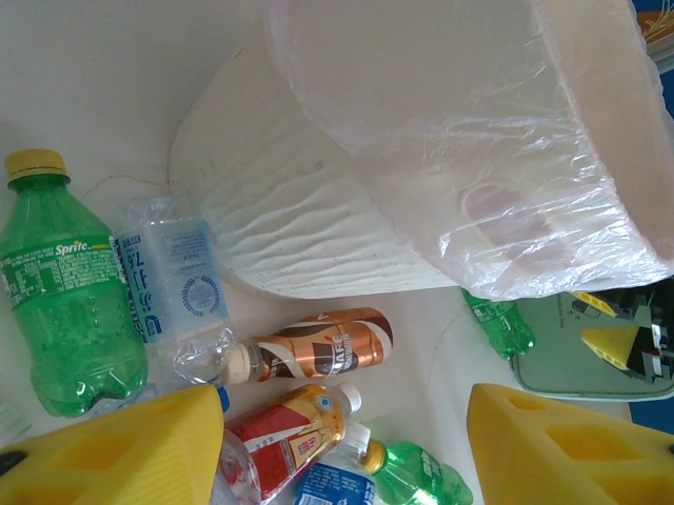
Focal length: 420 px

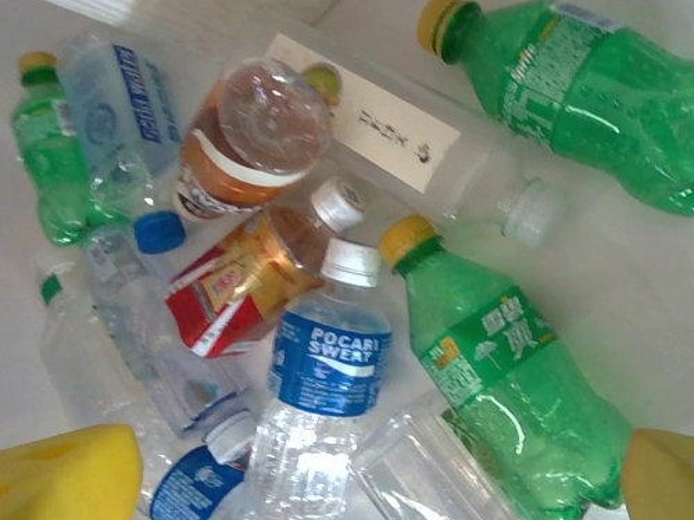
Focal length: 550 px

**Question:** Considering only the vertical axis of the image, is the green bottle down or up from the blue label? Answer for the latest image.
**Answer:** up

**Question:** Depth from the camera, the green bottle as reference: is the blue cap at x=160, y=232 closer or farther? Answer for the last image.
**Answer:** farther

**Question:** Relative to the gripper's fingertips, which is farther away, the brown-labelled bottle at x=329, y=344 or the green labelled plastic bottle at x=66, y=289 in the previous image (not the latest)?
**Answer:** the brown-labelled bottle

